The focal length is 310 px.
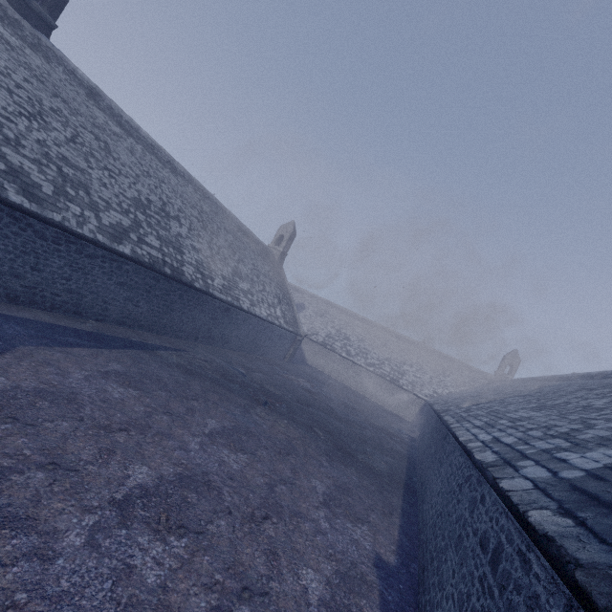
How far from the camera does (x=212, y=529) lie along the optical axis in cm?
489

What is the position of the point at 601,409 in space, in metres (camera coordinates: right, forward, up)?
(6.77, 7.03, -2.38)

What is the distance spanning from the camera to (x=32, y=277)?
9719mm

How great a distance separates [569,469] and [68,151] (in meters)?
16.2

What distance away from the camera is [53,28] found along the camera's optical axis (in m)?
12.4

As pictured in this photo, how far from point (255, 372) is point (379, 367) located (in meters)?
21.7

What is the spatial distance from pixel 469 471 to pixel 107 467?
6856 mm

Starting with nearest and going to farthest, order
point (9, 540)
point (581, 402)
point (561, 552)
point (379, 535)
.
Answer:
point (561, 552) → point (9, 540) → point (379, 535) → point (581, 402)

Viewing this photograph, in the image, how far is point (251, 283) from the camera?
22.7 m

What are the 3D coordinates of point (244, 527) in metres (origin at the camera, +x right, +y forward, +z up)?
(-1.07, 5.29, -3.83)

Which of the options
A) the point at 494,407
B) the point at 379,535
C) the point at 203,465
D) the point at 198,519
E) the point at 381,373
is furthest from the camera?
the point at 381,373

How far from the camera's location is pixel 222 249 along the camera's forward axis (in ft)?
66.4

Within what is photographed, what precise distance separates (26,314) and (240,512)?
8.97 m

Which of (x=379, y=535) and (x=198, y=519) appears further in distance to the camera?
(x=379, y=535)

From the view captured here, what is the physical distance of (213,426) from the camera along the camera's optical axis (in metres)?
8.44

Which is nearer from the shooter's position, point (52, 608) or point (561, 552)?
point (561, 552)

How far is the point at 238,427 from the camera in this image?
914 cm

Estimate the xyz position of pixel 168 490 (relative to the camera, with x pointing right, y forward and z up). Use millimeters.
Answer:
(-2351, 5242, -3154)

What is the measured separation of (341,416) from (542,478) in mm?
14765

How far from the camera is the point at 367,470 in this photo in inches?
441

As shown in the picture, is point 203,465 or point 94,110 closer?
point 203,465

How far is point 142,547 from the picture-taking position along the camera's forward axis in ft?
13.1

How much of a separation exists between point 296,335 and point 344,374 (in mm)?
10647
